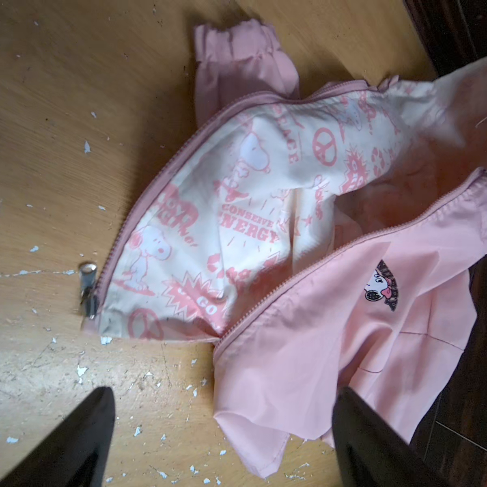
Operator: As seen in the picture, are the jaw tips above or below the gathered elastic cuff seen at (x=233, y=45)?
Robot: below
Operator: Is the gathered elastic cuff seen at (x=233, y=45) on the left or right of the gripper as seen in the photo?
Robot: right
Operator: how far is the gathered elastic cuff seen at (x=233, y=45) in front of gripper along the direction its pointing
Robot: 20 centimetres
